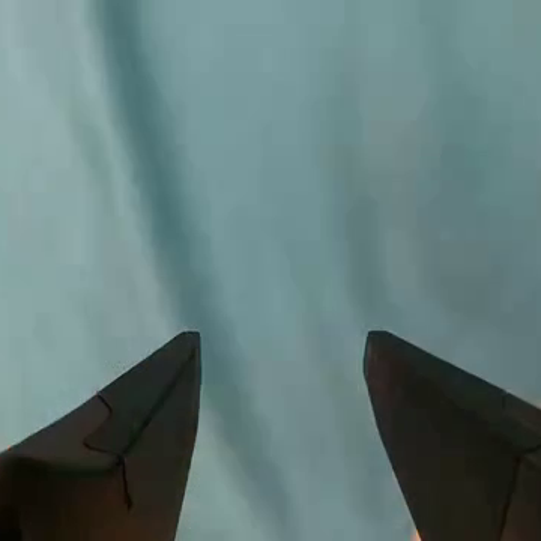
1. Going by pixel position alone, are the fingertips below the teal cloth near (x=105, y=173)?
yep
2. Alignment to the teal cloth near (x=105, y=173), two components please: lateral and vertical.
left: 5.9 cm / up: 2.9 cm
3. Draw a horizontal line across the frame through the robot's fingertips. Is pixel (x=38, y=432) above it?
nope
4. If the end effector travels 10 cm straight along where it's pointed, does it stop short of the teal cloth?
nope
